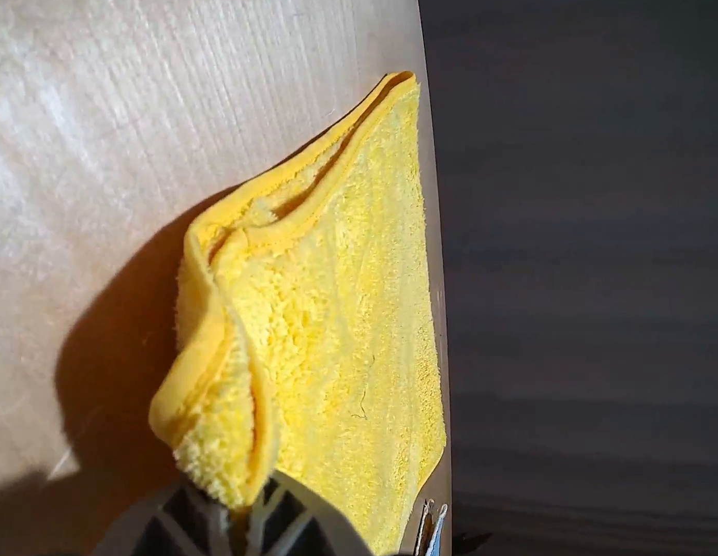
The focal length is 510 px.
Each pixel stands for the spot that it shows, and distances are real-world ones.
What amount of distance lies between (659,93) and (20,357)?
1097 millimetres

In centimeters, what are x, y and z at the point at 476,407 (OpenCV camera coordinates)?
(31.0, 32.8, 133.5)

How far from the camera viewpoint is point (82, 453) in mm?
91

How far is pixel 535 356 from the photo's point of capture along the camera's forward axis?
1228 millimetres

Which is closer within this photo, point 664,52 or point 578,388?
point 664,52

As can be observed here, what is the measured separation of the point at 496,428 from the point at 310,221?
130.5 cm

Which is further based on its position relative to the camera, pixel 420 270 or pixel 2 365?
pixel 420 270

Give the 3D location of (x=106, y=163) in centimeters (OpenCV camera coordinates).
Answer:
(-5.2, -2.6, 10.1)

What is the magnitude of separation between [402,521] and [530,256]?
87.7 centimetres

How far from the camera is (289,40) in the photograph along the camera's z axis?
191mm

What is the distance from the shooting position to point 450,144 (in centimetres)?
106.3

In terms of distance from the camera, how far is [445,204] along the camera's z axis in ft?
3.68

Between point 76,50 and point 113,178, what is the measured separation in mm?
27

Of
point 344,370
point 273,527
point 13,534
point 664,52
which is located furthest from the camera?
point 664,52

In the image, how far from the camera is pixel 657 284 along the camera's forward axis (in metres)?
1.08

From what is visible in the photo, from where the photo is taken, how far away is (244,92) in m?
0.16

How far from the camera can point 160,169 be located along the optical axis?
11.8 centimetres

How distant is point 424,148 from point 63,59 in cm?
37.9

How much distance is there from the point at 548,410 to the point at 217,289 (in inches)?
51.93

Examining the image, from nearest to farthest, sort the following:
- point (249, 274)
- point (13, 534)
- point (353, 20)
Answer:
point (13, 534) < point (249, 274) < point (353, 20)

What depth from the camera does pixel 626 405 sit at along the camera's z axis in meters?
1.23

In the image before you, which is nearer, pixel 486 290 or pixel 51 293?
pixel 51 293

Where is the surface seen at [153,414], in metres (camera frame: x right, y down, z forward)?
(-0.042, 0.028, 0.098)
